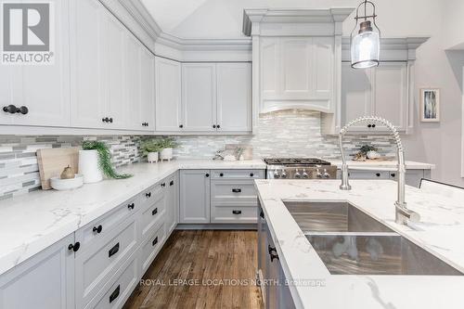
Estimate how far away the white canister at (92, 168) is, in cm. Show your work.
Endpoints: (90, 149), (90, 183)
True size ≈ 25.6 cm
Apparent size = 183 − 149 = 34 px
Focal length ≈ 250 px
Distance from the camera = focal length × true size ÷ apparent size = 250 × 25.6 ÷ 34 = 188.2 cm
